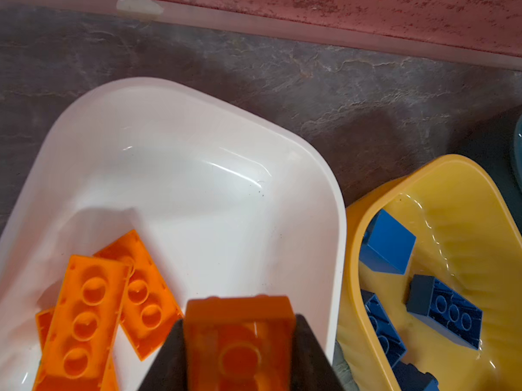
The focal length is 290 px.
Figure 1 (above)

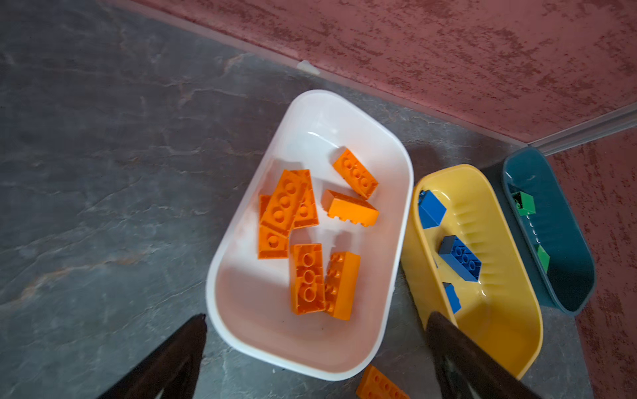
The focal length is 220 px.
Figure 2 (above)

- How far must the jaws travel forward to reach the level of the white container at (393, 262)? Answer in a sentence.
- Along the gripper's pointing direction, the white container at (393, 262) lies ahead of the fingertips by 11.6 cm.
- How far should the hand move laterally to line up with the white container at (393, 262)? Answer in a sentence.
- To line the gripper up with the white container at (393, 262), it needs to move 8.2 cm to the right.
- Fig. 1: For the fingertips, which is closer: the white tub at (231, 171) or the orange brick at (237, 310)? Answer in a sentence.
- Of the white tub at (231, 171) and the orange brick at (237, 310), the manipulator's fingertips sit nearer to the orange brick.
